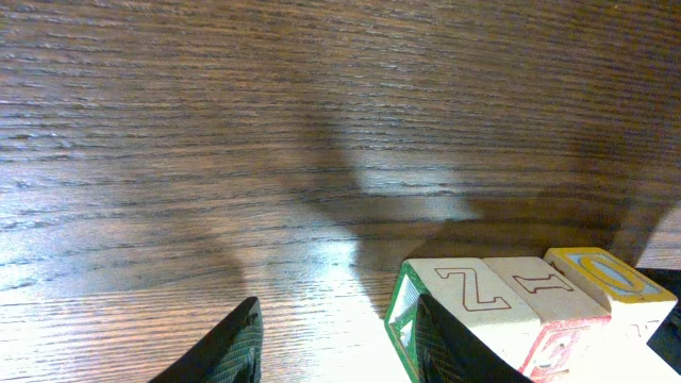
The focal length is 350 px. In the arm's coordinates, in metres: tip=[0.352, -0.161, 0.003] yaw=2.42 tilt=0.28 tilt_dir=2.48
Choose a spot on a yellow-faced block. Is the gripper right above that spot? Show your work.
Yellow-faced block: pixel (636, 301)
Going straight down, the gripper lands at: (325, 281)
Offset right in the picture ≈ 0.098 m
Offset up in the picture ≈ -0.007 m
Picture right, in the arm's axes = (cos(yaw), sin(yaw)) = (cos(2.42), sin(2.42)) = (-0.751, 0.661)
Picture up, in the arm's axes = (-sin(yaw), cos(yaw)) = (-0.661, -0.751)
Move = offset right · picture right + offset up · picture up = 0.098 · (-0.751, 0.661) + (-0.007) · (-0.661, -0.751) = (-0.069, 0.070) m
New position = tip + move = (0.352, -0.161) + (-0.069, 0.070) = (0.283, -0.091) m
Length of the move = √((-0.069)² + 0.070²) = 0.098 m
Lined up (within 0.02 m)? 0.098 ≥ 0.02, so no
